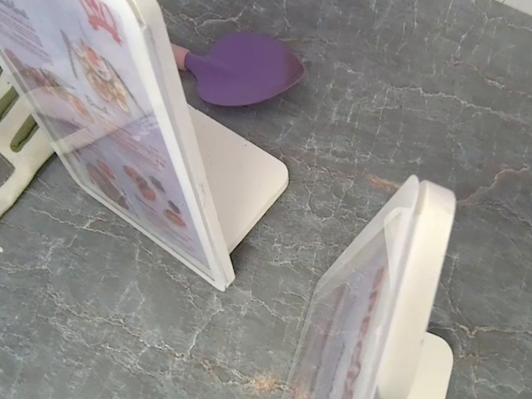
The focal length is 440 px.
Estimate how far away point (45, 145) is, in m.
0.383
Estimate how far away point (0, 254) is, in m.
0.366
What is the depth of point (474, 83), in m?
0.368
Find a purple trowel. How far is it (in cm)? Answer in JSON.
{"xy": [250, 68], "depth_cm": 38.2}
